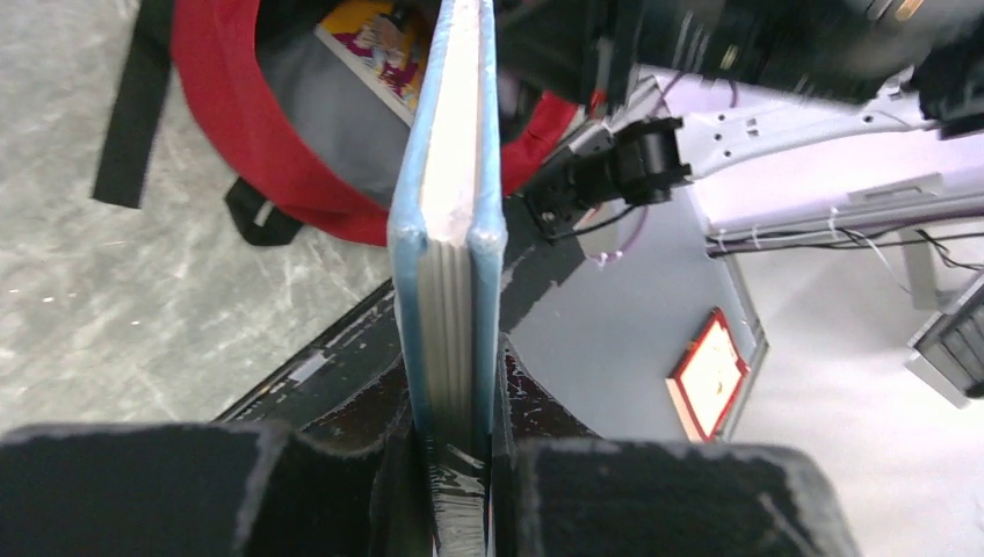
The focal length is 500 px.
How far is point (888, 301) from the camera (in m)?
0.943
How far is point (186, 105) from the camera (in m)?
0.345
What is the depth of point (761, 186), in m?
0.781
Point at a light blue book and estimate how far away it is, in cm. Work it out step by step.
Position in the image: (446, 214)
Endpoints: (393, 277), (500, 277)
Size in the image = 500 - 393 = 107 px
Physical size ≈ 1.4 cm
Distance from the camera = focal length · physical size / size in the image = 500 · 1.4 / 107 = 6.5 cm
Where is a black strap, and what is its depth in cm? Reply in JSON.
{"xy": [138, 107], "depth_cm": 32.5}
